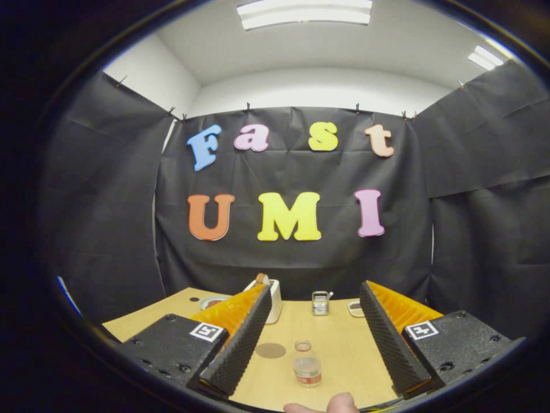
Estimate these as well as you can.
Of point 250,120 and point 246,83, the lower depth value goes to point 250,120.
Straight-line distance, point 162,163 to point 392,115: 1.8 m.
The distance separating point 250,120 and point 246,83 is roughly 1.0 m.
